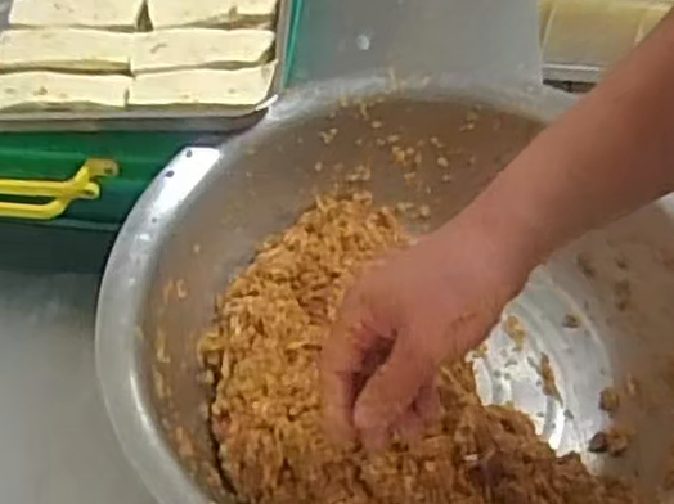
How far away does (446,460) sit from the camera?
0.621 metres

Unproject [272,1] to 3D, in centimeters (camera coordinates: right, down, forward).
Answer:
(-5.4, -21.6, 82.1)

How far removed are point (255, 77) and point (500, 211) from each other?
326 mm

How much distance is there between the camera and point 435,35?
1.059 meters

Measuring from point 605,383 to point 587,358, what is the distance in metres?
0.030

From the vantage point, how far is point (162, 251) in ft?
2.350

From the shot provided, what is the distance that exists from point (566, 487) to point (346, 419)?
205 millimetres

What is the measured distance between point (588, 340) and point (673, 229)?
13.0 centimetres

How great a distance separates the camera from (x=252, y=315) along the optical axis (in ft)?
2.466

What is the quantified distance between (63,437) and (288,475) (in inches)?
8.42

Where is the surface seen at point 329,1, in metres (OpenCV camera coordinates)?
(-0.005, -0.280, 1.056)

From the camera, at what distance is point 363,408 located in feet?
1.720

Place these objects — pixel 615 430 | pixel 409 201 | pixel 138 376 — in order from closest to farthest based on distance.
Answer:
1. pixel 138 376
2. pixel 615 430
3. pixel 409 201

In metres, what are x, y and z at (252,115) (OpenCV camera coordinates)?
(-0.065, -0.108, 0.746)

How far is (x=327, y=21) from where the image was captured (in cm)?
103.6

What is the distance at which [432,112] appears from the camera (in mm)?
793

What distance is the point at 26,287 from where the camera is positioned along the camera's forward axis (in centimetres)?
84.7

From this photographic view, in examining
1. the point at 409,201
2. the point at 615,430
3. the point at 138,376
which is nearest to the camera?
the point at 138,376

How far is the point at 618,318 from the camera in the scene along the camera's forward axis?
76.7 cm

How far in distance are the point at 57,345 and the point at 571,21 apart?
128.3 cm

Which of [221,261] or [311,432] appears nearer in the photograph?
[311,432]

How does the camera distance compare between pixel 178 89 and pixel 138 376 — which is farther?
pixel 178 89
